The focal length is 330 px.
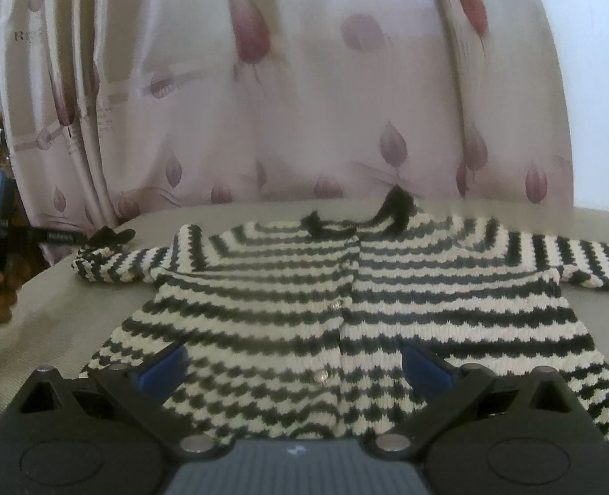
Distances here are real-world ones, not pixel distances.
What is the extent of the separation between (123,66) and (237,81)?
0.320 m

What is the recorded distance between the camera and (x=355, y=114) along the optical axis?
595 mm

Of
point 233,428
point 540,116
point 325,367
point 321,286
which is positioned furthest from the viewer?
point 540,116

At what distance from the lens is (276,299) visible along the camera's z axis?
347 millimetres

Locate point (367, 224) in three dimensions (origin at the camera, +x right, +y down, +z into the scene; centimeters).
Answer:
(9.5, -3.6, 49.7)

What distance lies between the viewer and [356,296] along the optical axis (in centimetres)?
32.7

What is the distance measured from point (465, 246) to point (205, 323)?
32.3 centimetres

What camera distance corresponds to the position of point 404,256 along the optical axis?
385 millimetres

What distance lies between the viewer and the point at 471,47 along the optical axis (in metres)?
0.435

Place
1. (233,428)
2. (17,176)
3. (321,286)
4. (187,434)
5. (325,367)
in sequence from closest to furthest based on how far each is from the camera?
(187,434), (233,428), (325,367), (321,286), (17,176)

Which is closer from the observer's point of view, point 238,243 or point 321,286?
point 321,286

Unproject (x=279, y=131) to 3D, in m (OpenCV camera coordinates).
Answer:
(-0.048, -0.230, 0.634)

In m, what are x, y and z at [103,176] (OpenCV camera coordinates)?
(-0.531, -0.197, 0.752)

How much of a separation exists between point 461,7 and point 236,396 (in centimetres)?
63.0

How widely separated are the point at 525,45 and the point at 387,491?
67.6cm

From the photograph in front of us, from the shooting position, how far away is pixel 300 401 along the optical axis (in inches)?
8.51

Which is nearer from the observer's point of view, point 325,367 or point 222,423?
point 222,423

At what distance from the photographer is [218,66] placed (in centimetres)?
61.8

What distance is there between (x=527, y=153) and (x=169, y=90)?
0.770 metres

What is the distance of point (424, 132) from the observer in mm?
576

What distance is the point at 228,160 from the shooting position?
27.97 inches

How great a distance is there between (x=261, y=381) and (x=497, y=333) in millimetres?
199

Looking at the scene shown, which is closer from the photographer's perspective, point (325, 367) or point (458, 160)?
point (325, 367)
